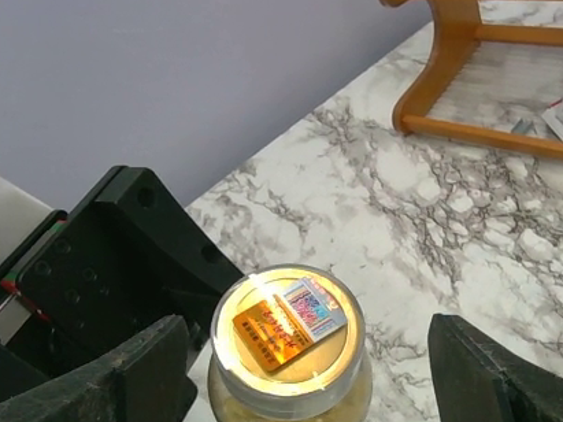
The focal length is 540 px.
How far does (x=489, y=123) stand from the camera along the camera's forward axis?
0.581 m

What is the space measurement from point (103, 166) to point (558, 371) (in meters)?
0.563

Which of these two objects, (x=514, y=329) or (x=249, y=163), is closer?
(x=514, y=329)

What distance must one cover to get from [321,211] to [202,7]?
0.281m

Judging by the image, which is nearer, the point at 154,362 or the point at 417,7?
the point at 154,362

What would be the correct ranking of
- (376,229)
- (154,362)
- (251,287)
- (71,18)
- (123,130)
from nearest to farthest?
(154,362) < (251,287) < (376,229) < (71,18) < (123,130)

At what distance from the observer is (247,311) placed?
13.9 centimetres

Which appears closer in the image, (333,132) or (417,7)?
(333,132)

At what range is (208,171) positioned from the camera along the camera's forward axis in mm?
768

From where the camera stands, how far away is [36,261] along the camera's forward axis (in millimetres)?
182

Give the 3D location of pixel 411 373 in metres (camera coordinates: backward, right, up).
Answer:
(-0.433, 0.108, -0.135)

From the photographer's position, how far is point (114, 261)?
205 millimetres

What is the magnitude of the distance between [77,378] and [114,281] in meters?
0.108

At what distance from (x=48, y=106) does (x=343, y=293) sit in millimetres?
588

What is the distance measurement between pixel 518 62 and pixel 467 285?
0.312 m

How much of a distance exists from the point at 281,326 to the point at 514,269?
1.238ft

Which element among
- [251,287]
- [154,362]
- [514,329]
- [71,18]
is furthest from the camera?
[71,18]

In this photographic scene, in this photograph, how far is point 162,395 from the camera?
0.400 ft

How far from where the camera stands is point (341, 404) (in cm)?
14.0

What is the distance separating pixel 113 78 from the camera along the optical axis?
2.161ft

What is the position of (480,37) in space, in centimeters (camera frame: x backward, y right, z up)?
(-66.7, 24.7, 21.5)

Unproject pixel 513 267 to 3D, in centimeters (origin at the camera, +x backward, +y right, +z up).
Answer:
(-45.4, 20.3, -4.9)

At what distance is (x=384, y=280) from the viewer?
508 millimetres
